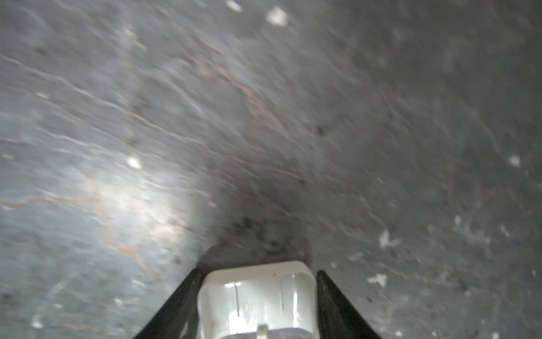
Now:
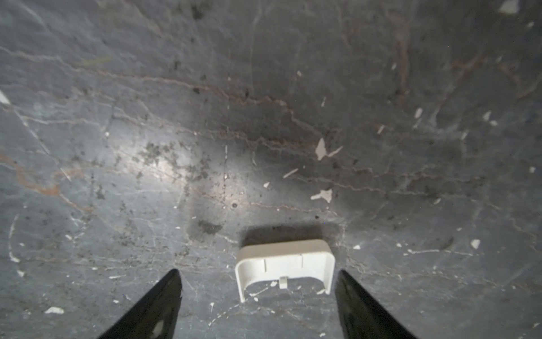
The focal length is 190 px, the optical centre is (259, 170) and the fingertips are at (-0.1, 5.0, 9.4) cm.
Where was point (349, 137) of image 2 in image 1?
[406, 232]
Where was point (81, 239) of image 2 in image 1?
[131, 305]
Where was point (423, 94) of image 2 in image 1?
[462, 207]
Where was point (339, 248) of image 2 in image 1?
[383, 333]
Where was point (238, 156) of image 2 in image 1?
[317, 237]
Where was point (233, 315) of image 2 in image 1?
out of view
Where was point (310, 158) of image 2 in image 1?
[375, 246]
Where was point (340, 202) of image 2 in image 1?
[391, 287]
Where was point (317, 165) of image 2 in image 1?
[379, 252]
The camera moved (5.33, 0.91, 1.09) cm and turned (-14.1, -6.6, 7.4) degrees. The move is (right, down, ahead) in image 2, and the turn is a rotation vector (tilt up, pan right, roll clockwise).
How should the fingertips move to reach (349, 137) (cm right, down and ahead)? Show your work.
Match in image 1: (406, 232)
Lens distortion: small
Corrected for the turn = (406, 232) rotated by (14.1, 6.6, -7.4) degrees = (442, 165)
Disparity in x = 442 - 349 = 93 px
Pixels from centre = 442 - 259 = 183 px
Depth = (focal length * move right - pixels from centre * move ahead) / disparity = (190 * 5.33 - 183 * 1.09) / 93 = (1012.7 - 199.47) / 93 = 813.23 / 93 = 8.7 cm
Right of the camera = (x - centre x) * depth / focal length = (349 - 259) * 8.7 / 190 = 4.1 cm
Down from the camera = (y - centre y) * depth / focal length = (137 - 170) * 8.7 / 190 = -1.5 cm
From the fingertips = (right, down, depth) - fingertips = (4.1, -1.5, 8.7) - (-0.1, 5.0, 9.4) = (4.2, -6.5, -0.7) cm
Between the fingers? no
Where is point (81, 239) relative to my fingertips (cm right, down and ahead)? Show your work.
Match in image 1: (131, 305)
Lens distortion: small
Corrected for the turn = (131, 305) rotated by (14.1, 6.6, -7.4) degrees = (186, 250)
Disparity in x = 186 - 81 = 105 px
Pixels from centre = 186 - 259 = -73 px
Depth = (focal length * move right - pixels from centre * move ahead) / disparity = (190 * 5.33 - (-73) * 1.09) / 105 = (1012.7 - (-79.57)) / 105 = 1092.27 / 105 = 10.4 cm
Right of the camera ~ -9.8 cm
Down from the camera ~ 3.6 cm
From the fingertips = (right, down, depth) - fingertips = (-9.8, 3.6, 10.4) - (-0.1, 5.0, 9.4) = (-9.7, -1.4, 1.0) cm
Between the fingers? no
